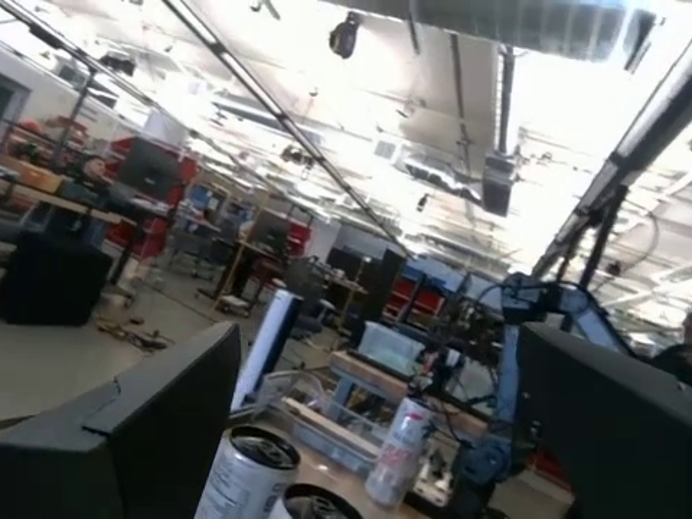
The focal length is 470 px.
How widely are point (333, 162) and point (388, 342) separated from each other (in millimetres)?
3443

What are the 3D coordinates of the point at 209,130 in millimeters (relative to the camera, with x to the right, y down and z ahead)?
(-1517, -1435, 5188)

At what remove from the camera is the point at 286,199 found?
204.25 inches

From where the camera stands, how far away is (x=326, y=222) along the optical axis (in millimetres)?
5107

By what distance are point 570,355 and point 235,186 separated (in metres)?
5.303

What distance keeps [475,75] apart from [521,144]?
0.761 m

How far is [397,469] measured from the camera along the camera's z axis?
61.9cm

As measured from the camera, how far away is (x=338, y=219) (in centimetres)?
513.9

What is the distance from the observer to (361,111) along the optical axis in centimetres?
475.6

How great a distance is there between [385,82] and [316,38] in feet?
2.336

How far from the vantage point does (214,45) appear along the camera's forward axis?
14.502 ft

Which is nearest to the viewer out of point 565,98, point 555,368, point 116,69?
point 555,368

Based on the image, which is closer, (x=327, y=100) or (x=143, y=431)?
(x=143, y=431)

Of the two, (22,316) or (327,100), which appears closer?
(22,316)

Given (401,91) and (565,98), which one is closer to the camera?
(565,98)

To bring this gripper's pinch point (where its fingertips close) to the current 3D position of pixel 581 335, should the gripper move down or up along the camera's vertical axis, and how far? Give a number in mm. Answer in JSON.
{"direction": "down", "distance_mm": 92}

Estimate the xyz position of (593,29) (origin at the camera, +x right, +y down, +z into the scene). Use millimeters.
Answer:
(1107, -1031, 2088)

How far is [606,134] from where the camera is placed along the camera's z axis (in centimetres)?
350.8

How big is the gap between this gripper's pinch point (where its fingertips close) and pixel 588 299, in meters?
0.687

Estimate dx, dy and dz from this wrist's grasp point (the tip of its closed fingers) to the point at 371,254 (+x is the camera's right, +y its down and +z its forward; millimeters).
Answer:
(250, -73, 4761)

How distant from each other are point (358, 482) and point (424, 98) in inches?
154.33

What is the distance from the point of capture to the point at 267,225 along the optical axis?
5107mm

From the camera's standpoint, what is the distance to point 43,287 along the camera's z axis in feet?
11.165

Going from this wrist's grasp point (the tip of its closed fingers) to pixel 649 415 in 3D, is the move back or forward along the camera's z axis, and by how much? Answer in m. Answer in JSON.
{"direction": "back", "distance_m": 0.042}

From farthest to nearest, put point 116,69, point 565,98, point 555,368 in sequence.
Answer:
point 116,69 > point 565,98 > point 555,368

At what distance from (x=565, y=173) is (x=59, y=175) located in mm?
4145

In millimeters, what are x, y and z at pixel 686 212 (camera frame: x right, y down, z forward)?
(2780, -383, 3793)
